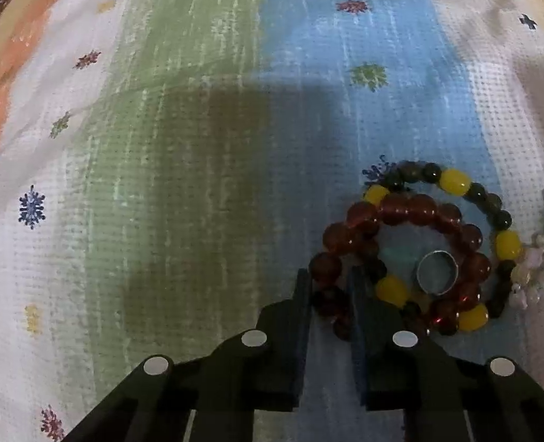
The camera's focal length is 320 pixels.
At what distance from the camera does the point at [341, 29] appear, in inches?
6.1 in.
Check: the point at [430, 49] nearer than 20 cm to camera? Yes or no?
Yes.
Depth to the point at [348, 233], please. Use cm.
12.2 cm.
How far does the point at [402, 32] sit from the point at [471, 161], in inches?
3.5 in.
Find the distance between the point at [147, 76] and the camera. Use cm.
16.1 cm.
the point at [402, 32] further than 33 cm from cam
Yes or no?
No.
